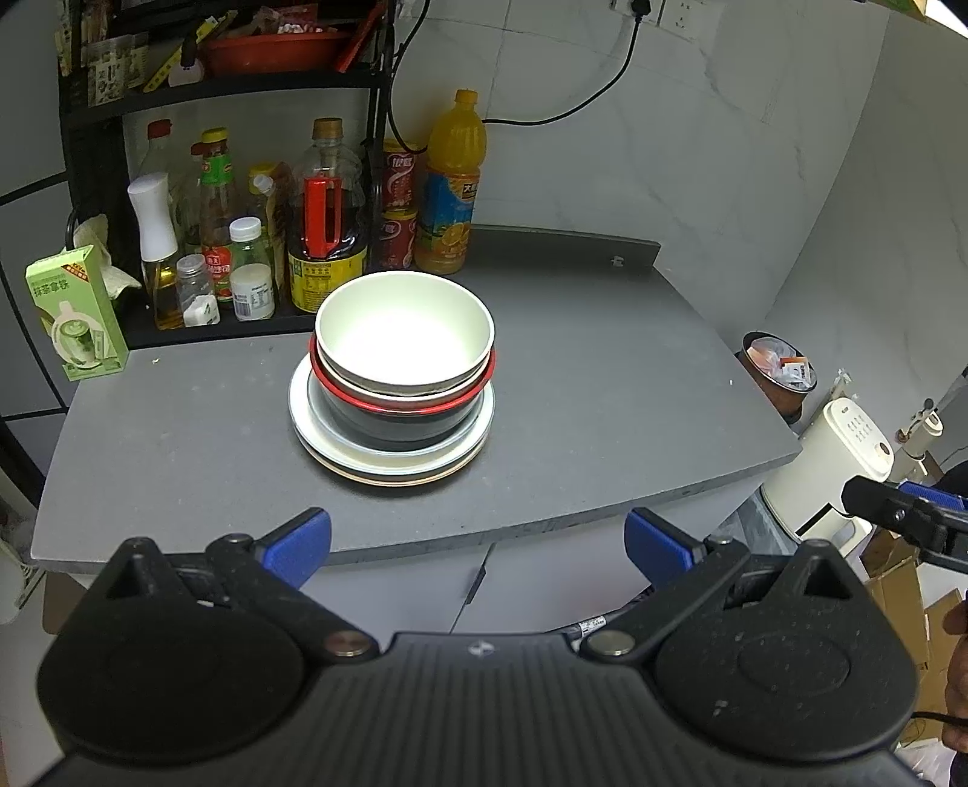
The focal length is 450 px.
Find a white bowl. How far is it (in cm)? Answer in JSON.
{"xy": [394, 332], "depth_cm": 41.6}
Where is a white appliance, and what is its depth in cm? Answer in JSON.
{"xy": [841, 444], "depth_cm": 61.2}
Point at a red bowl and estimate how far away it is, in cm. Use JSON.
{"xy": [320, 373], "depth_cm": 34.6}
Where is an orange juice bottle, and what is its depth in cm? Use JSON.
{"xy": [458, 137], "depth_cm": 52.3}
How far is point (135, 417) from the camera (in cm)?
39.4
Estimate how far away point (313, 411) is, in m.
0.392
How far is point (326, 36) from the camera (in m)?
0.324
